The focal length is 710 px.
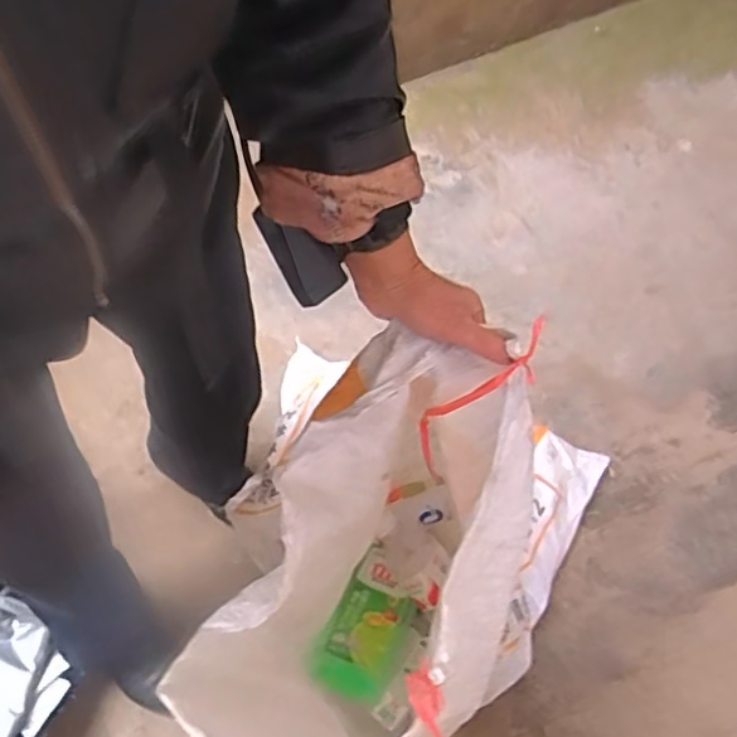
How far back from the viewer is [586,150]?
149.4cm

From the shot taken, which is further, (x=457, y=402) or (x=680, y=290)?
(x=680, y=290)

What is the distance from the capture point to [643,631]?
3.361 ft

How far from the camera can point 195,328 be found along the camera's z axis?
3.367 ft

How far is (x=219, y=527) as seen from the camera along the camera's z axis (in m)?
1.079

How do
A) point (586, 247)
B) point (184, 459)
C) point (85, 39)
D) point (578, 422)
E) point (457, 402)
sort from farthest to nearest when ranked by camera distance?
point (586, 247) → point (578, 422) → point (184, 459) → point (457, 402) → point (85, 39)

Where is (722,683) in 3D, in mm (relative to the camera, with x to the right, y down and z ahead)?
(483, 431, 976)

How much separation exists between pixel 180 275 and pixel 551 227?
753mm

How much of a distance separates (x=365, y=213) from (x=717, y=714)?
895 mm

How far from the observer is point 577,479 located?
109.5cm

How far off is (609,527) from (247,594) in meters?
0.732

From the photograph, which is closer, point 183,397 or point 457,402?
point 457,402

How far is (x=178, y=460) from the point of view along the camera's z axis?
1003 millimetres

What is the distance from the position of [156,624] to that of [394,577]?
0.346 m

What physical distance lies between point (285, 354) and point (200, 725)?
72.6 cm

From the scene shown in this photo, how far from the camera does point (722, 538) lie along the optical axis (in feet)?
3.561

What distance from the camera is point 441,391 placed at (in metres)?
0.525

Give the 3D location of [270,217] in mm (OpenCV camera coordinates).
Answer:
(-60, -91, 434)

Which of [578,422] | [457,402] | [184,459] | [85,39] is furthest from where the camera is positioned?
[578,422]

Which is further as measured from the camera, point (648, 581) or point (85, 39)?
point (648, 581)

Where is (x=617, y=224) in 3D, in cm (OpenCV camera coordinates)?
(47.5, -27.3, 139.9)

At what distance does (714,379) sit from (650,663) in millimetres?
482

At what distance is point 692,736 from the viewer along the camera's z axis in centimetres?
94.0
